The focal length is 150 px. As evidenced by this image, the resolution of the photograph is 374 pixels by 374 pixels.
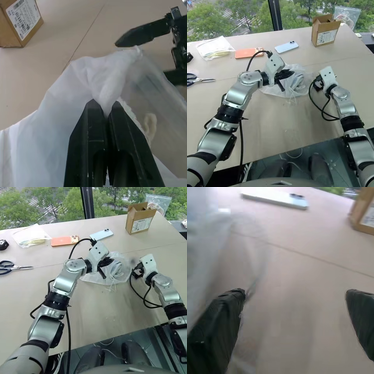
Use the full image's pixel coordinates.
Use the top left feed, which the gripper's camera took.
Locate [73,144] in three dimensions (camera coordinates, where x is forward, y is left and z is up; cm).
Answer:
(6.1, 0.8, -2.1)

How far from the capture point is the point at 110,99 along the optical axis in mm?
75

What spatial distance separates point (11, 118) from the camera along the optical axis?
0.195 m

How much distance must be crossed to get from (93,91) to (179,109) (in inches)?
4.46

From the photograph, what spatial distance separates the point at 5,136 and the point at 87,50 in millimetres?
182

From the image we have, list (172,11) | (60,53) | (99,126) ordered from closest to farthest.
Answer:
(99,126) → (172,11) → (60,53)

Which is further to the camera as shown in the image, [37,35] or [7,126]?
[37,35]

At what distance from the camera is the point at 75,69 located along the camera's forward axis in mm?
119

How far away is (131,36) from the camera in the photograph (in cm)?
19.5

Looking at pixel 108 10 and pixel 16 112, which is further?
pixel 108 10

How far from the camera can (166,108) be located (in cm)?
15.5

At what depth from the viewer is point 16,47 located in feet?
1.043

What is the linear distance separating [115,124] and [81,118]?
0.016 meters

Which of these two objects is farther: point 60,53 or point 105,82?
point 60,53

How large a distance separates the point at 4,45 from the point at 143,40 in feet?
0.975

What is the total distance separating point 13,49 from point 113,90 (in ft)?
1.024

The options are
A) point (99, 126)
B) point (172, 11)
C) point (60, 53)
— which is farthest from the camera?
point (60, 53)

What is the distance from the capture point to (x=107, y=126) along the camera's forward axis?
6.9 centimetres

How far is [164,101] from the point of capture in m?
0.159

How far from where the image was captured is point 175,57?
0.168m

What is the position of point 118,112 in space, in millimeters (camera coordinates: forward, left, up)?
(72, -11, -9)

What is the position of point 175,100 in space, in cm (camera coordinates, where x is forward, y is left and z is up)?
(15.9, -8.3, -0.7)

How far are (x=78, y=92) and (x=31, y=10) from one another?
320 mm
